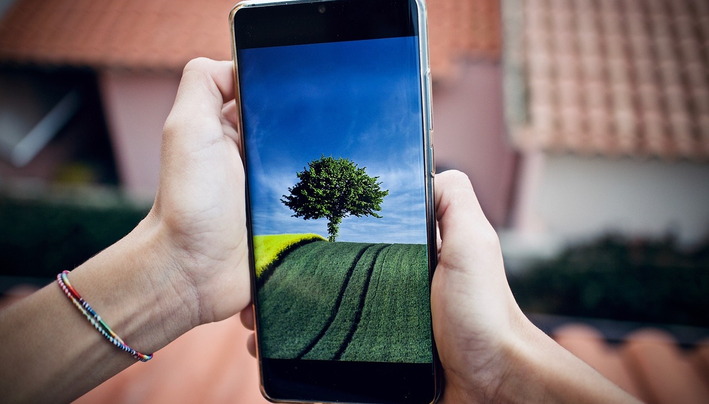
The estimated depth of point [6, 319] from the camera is 8.0 inches.
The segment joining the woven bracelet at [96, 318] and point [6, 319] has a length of 1.5 inches.
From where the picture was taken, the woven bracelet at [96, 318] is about 8.1 inches away.
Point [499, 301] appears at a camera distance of 8.3 inches.
